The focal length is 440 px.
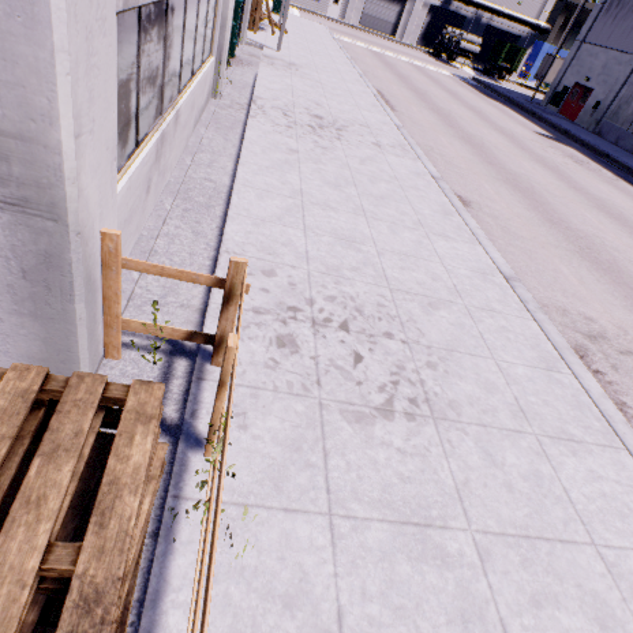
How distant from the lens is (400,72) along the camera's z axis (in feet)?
109

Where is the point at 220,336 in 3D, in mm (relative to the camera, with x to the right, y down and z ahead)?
(-904, 203, 4037)

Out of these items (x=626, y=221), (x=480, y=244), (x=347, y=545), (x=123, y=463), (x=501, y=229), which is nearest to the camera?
(x=123, y=463)

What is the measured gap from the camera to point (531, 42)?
62919mm

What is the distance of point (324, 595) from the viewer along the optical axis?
280 centimetres

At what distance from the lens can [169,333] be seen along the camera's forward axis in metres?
4.10

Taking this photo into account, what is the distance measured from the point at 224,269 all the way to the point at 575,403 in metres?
4.78

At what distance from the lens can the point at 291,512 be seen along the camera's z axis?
10.6ft

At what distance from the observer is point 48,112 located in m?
2.48

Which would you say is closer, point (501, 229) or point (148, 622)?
point (148, 622)

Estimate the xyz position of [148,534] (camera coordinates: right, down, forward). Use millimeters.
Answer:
(-1205, 1560, 2915)

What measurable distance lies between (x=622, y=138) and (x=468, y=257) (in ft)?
108

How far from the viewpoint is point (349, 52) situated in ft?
113

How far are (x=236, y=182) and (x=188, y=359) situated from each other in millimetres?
4674

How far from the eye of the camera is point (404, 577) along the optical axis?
308 centimetres

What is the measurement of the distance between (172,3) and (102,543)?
7.03 meters

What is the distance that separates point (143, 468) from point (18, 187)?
6.43 feet

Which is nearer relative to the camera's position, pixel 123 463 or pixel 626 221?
pixel 123 463

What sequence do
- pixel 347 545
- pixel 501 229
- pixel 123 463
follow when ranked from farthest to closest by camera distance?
pixel 501 229, pixel 347 545, pixel 123 463

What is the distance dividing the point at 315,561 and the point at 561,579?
2106mm

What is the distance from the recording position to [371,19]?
6043 centimetres

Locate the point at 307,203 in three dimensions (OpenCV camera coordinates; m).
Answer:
(-0.18, -2.01, 8.27)

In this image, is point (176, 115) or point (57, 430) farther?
point (176, 115)
